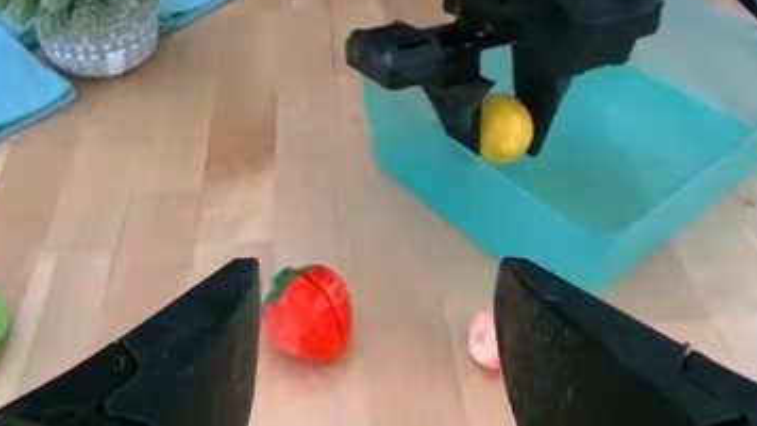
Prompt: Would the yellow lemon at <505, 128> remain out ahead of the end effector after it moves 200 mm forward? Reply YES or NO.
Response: YES

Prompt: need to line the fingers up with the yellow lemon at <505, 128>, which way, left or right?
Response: right

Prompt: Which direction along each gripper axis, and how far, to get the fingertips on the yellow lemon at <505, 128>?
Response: right: 99 mm / down: 62 mm / forward: 297 mm

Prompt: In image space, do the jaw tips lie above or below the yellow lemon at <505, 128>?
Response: below

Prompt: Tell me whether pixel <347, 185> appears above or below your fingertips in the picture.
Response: above

